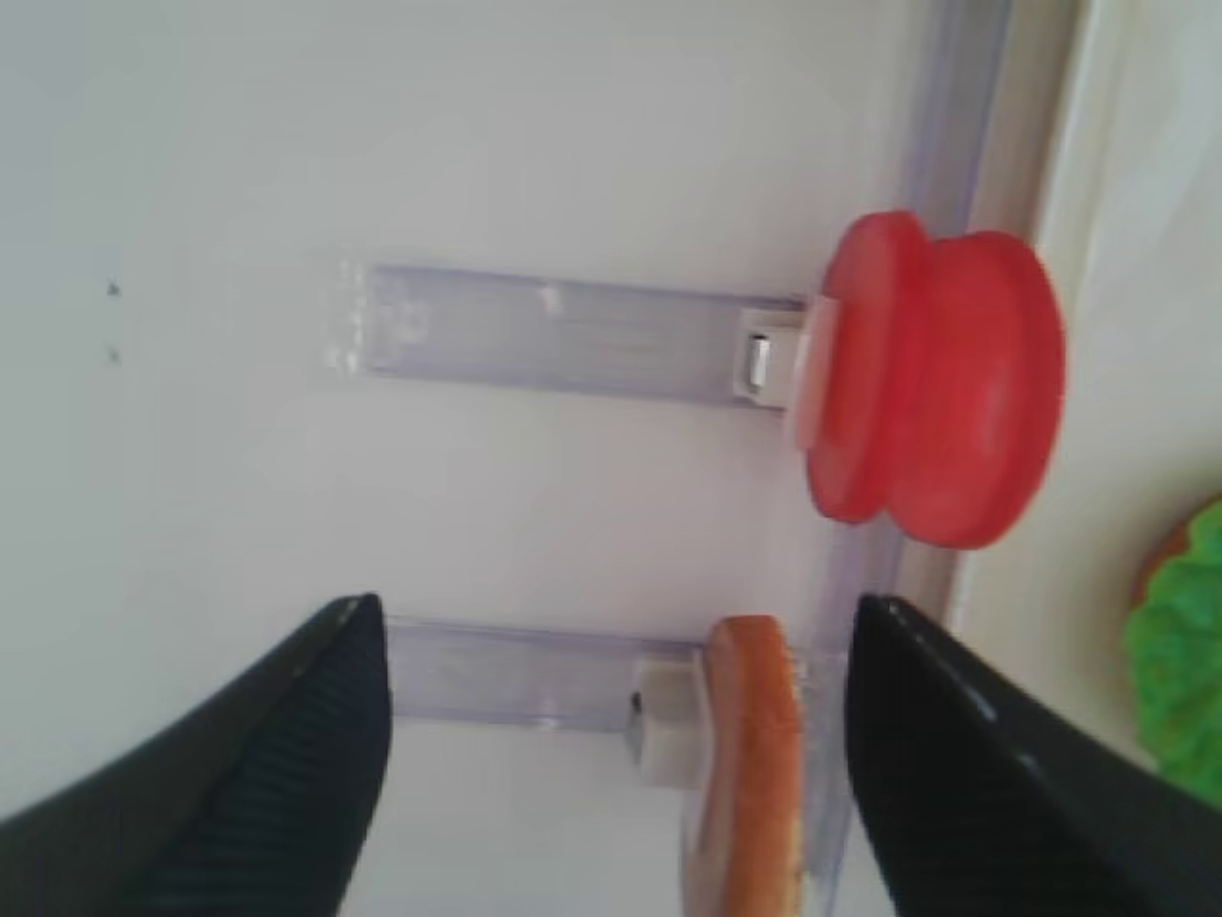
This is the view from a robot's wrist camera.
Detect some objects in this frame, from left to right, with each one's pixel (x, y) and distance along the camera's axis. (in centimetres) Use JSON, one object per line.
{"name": "clear plastic strip", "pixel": [407, 321], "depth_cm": 28.5}
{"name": "clear plastic strip", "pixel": [440, 671], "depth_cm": 31.0}
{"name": "red knob", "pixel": [940, 409], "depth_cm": 21.1}
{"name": "clear plastic strip", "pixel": [965, 60], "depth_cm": 27.0}
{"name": "green toy lettuce", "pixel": [1173, 640], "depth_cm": 28.8}

